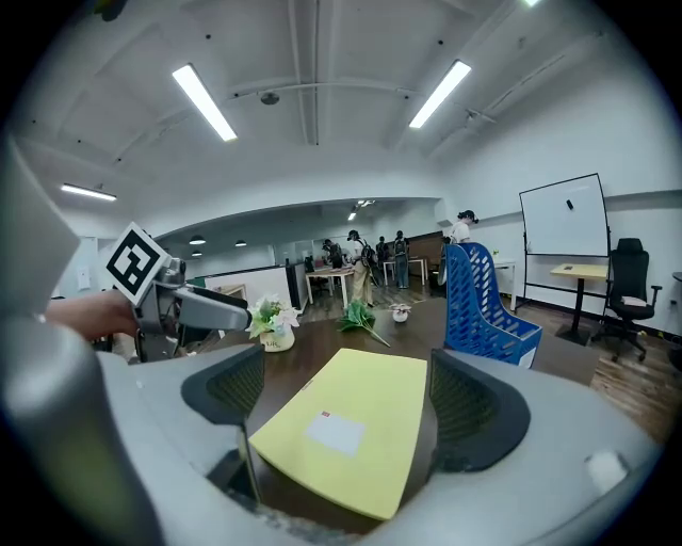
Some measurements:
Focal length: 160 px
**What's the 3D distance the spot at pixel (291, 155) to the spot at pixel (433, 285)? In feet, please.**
Roughly 13.8 ft

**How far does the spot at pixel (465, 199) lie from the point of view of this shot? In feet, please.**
Roughly 8.6 ft

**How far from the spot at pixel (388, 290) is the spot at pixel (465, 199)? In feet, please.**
Roughly 9.0 ft

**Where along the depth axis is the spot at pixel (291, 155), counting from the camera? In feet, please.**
Roughly 8.8 ft

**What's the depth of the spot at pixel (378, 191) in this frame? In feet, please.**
Roughly 9.7 ft

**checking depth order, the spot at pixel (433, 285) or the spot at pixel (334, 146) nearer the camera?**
The spot at pixel (334, 146)

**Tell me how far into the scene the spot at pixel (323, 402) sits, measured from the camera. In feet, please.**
Roughly 0.8 ft

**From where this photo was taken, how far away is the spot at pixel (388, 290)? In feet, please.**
Roughly 13.5 ft

